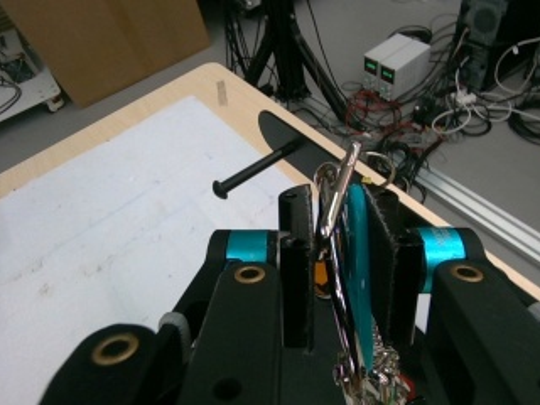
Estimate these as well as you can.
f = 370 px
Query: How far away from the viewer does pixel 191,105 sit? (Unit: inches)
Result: Estimated at 20.9 inches.
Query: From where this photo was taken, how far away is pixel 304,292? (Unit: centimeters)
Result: About 8.0 centimeters from the camera.
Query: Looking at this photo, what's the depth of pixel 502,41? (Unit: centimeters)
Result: 121.6 centimeters.
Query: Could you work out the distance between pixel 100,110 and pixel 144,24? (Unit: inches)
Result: It comes to 17.5 inches.
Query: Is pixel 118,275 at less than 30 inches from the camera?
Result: yes
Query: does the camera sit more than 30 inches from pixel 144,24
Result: yes
